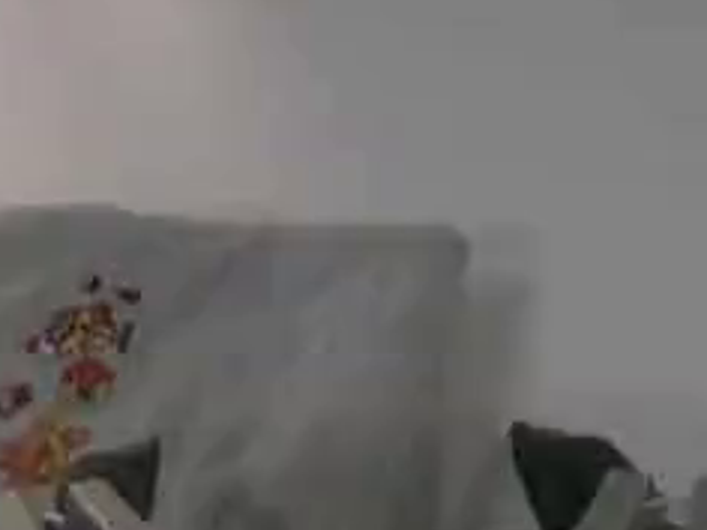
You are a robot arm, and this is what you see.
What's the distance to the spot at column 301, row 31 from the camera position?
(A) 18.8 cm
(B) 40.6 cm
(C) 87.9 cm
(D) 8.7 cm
(B)
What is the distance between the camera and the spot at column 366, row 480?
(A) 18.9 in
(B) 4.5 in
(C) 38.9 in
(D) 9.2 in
(D)
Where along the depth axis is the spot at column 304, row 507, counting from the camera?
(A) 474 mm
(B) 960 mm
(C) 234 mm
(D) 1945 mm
(C)
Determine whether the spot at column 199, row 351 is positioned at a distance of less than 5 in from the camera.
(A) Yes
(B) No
(B)
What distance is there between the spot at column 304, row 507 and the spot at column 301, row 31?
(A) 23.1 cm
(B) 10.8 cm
(A)
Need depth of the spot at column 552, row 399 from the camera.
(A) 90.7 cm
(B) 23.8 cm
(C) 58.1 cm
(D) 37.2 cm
(B)
